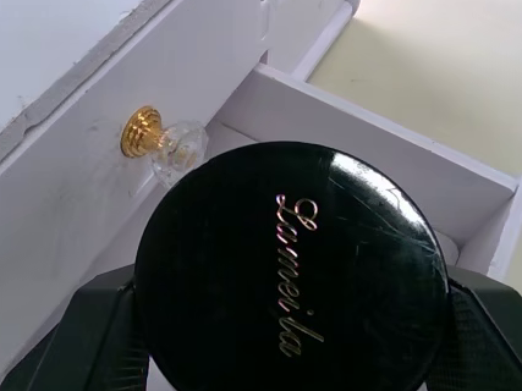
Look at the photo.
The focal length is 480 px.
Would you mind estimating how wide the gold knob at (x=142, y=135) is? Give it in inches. 0.4 in or so.
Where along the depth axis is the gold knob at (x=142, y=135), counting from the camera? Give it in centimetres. About 11.5 cm.
